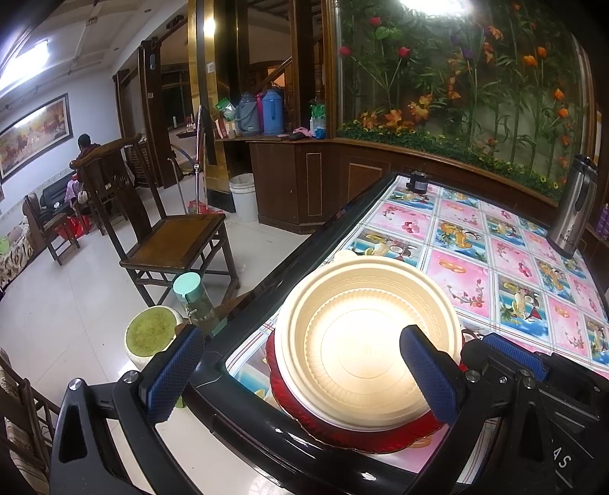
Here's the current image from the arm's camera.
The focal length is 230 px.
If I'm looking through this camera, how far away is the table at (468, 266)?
333 millimetres
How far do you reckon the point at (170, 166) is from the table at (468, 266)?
3675 millimetres
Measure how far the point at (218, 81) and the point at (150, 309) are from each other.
1809 millimetres
